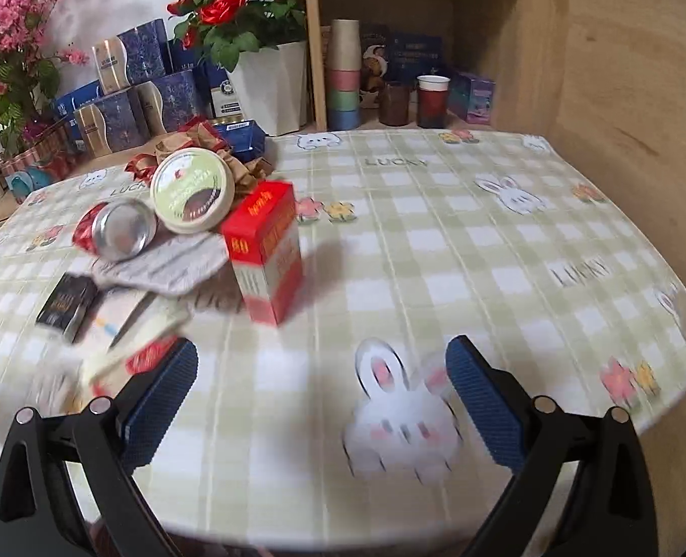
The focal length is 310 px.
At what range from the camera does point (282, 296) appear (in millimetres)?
216

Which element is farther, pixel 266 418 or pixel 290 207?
pixel 290 207

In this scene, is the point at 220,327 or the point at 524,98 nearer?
the point at 220,327

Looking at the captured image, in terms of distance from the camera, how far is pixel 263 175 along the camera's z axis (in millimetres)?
311

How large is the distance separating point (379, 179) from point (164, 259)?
0.266 meters

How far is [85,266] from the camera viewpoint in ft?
0.882

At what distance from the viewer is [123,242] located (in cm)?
22.7

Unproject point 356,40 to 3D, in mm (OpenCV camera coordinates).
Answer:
(34, -442, 455)

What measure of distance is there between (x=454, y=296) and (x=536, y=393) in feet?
0.337

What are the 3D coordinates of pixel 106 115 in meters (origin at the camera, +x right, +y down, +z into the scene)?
(-0.619, -0.419, 0.555)

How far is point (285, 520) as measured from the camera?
0.128m

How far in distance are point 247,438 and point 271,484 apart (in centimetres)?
3.2

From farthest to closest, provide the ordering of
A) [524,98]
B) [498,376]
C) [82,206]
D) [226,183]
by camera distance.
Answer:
[524,98]
[82,206]
[226,183]
[498,376]

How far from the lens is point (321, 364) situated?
7.87 inches

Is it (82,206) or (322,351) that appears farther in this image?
(82,206)

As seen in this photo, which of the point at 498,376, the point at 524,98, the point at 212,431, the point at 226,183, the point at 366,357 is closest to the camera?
the point at 498,376

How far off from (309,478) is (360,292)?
0.144 meters

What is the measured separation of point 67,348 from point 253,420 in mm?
194

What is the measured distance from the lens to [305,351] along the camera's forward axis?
8.17 inches

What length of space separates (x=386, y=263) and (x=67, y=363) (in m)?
0.301

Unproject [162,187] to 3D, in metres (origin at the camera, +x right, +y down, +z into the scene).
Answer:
(-0.174, -0.086, 0.255)

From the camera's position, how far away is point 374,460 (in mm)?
154

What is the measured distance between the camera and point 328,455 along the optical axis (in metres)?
0.157
